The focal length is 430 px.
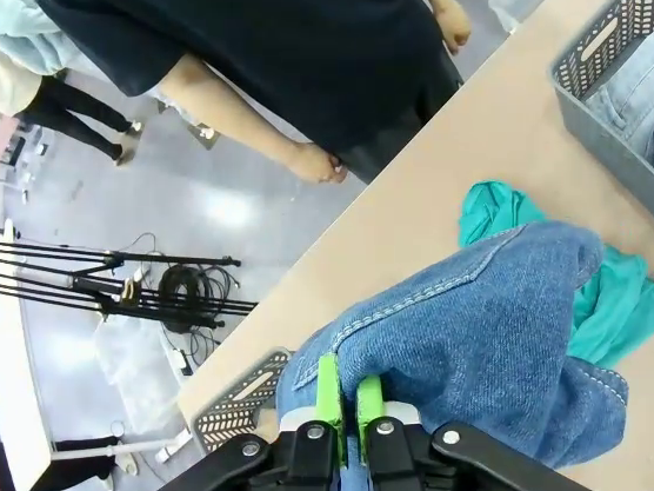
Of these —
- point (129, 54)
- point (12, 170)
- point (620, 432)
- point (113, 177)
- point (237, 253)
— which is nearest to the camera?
point (620, 432)

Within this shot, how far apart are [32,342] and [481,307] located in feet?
14.340

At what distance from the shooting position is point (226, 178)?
208.0 cm

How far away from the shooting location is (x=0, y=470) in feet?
4.598

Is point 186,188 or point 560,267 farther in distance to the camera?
point 186,188

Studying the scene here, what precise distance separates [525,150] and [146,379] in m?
2.111

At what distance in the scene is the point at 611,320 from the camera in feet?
1.246

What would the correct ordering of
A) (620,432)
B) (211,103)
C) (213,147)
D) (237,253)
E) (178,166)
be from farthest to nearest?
1. (178,166)
2. (213,147)
3. (237,253)
4. (211,103)
5. (620,432)

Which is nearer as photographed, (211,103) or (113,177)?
(211,103)

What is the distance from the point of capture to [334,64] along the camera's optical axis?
575 millimetres

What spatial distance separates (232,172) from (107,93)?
1892mm

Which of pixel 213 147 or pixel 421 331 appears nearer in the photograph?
pixel 421 331

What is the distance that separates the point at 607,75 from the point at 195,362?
6.569 ft

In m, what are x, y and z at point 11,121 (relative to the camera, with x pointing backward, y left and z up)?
(-3.152, 3.035, 1.178)

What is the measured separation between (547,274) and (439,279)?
4.0 centimetres

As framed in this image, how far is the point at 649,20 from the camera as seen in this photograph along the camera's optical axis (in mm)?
382

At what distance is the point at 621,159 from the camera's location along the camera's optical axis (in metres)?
0.370

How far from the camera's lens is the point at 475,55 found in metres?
1.461

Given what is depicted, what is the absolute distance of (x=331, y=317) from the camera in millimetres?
621

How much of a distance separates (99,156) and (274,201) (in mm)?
1966

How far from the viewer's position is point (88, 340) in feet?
8.712

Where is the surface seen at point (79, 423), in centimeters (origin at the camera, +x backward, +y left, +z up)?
(-262.4, 186.8, -133.1)

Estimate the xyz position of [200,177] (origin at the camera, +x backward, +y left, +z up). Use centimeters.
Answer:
(-220.0, 68.0, 36.6)
